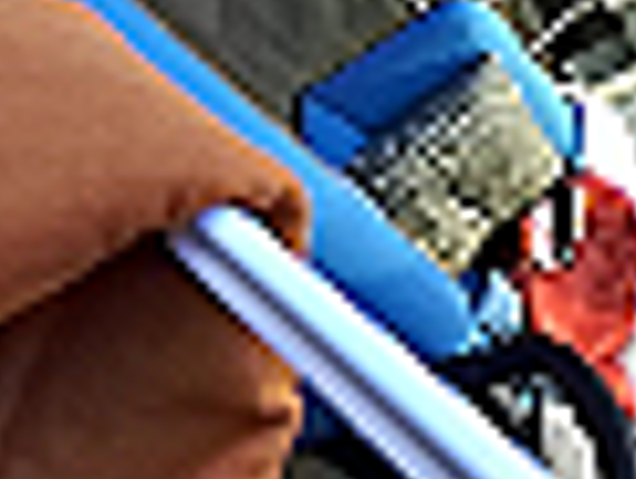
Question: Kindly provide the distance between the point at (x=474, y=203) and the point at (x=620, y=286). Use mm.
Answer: 355mm

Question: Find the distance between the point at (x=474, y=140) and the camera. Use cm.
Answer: 162.0cm

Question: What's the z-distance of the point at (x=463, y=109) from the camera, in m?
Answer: 1.593m

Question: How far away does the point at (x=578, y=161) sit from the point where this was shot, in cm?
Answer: 177.4cm

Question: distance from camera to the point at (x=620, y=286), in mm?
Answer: 1800mm

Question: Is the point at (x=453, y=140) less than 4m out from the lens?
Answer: yes

